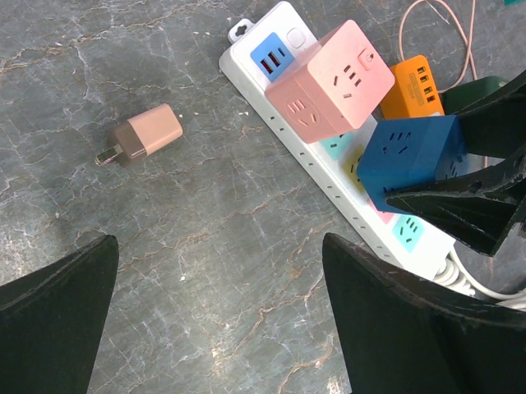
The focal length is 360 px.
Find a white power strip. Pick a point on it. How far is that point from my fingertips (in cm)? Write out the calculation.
Where the fingertips would meet: pixel (218, 242), depth ≈ 14.9 cm
White power strip: pixel (408, 242), depth ≈ 34.5 cm
Forward = object depth − fingertip depth = 34.5 − 14.9 = 19.6 cm
Right of the fingertips ≈ 18.2 cm
Down from the fingertips ≈ 2.5 cm
Total distance = √(forward² + right² + down²) = √(19.6² + 18.2² + 2.5²) = 26.9 cm
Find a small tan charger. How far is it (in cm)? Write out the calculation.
Pixel: (144, 135)
Edges: (96, 161), (175, 116)
Apparent size = √((175 − 96)² + (161 − 116)²) = 91 px
Real size ≈ 6.1 cm
Depth = focal length × real size ÷ apparent size = 360 × 6.1 ÷ 91 = 24.1 cm
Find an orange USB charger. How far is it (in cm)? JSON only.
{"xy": [412, 98], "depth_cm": 35.3}
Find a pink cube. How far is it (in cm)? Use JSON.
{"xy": [327, 92], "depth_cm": 23.9}
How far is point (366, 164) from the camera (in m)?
0.281
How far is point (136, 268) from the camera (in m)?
0.274
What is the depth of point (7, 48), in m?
0.244
